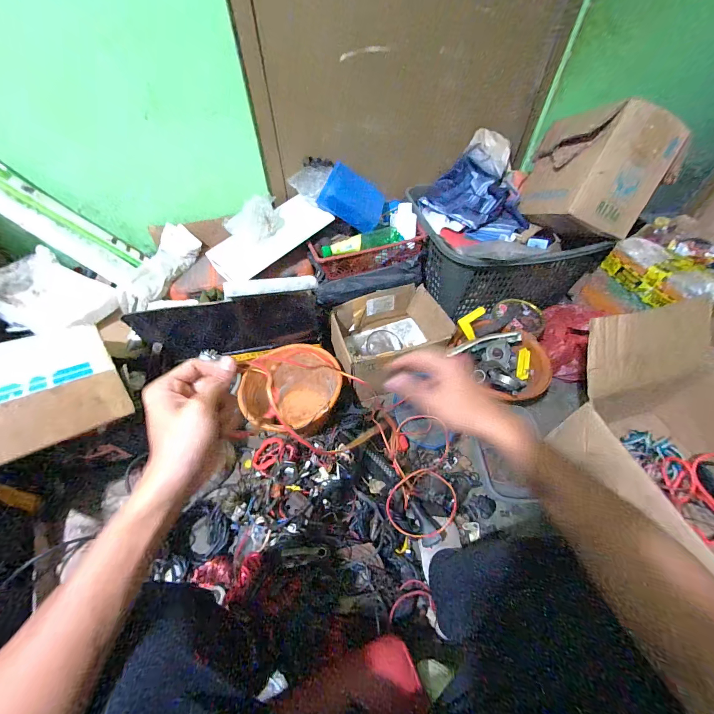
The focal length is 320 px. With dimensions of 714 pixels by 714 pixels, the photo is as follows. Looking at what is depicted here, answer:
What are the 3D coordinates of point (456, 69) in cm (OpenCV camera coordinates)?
(27.7, -79.6, 88.4)

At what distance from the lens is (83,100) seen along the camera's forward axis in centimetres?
72.3

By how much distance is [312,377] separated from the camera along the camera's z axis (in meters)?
0.93

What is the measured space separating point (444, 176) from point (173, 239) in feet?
2.81

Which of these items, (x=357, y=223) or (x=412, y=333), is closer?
(x=357, y=223)

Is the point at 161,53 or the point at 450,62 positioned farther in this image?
the point at 450,62

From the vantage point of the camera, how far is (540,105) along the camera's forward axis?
3.183 feet

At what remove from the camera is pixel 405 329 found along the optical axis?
1014 mm

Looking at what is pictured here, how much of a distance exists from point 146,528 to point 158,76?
3.093ft

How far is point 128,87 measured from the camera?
2.377ft

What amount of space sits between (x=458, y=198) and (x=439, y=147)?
17.6 cm

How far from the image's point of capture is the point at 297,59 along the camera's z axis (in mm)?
756

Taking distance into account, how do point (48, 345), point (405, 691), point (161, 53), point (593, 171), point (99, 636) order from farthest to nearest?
point (593, 171), point (161, 53), point (48, 345), point (405, 691), point (99, 636)

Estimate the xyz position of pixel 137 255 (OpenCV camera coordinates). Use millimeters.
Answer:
(-610, -282, 887)

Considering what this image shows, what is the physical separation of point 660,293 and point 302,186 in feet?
3.11

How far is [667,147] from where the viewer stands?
76.0cm

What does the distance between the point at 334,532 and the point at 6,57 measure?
119.5cm

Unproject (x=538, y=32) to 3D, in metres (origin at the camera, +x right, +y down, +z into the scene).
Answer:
(0.482, -0.861, 0.847)

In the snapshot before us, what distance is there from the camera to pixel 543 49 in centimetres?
87.4

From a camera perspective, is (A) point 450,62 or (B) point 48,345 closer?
(B) point 48,345

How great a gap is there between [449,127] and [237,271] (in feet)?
2.57

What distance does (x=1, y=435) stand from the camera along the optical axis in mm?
529

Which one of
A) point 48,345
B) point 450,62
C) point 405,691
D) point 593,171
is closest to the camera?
point 405,691
